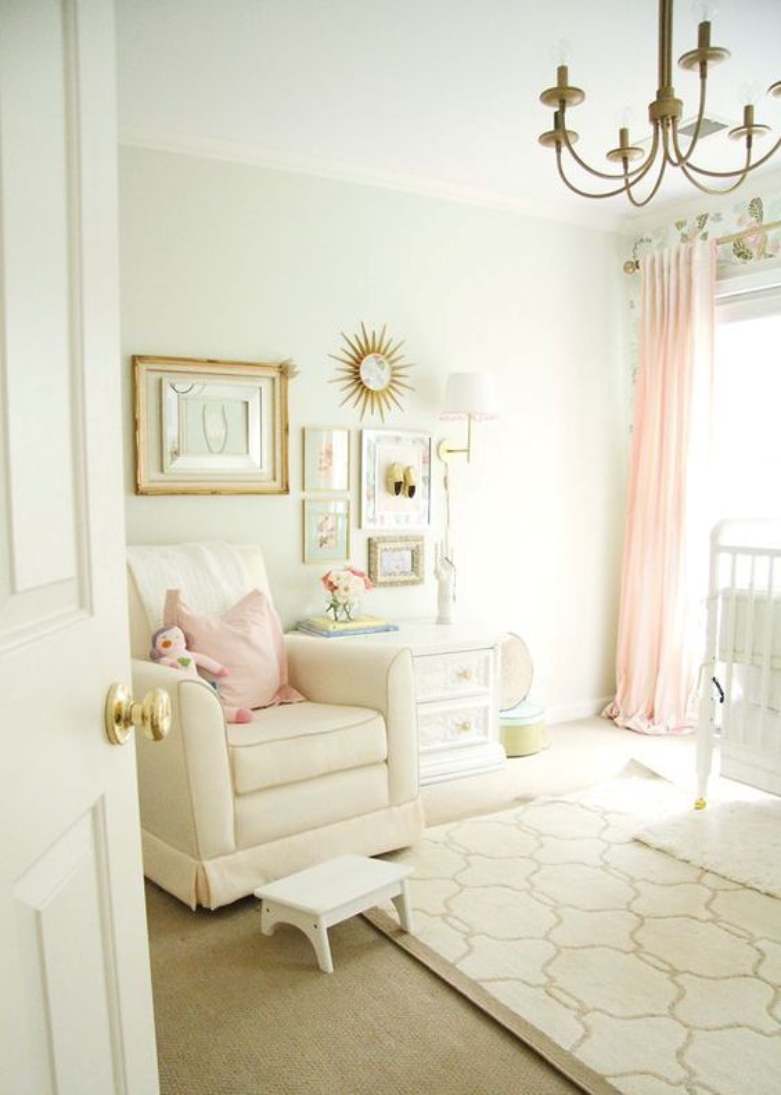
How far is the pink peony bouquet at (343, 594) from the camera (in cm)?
358.2
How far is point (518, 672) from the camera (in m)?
4.000
